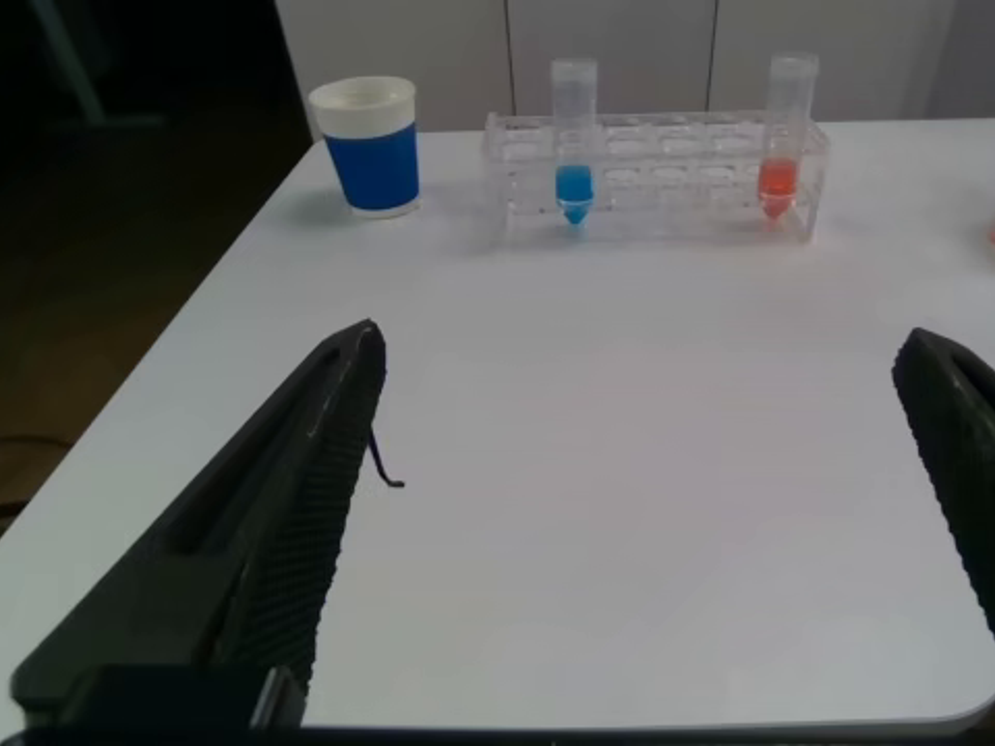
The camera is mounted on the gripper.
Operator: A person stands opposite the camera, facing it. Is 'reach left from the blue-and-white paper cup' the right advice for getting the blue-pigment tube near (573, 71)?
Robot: yes
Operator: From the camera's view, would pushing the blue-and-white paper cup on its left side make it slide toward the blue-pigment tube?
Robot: yes
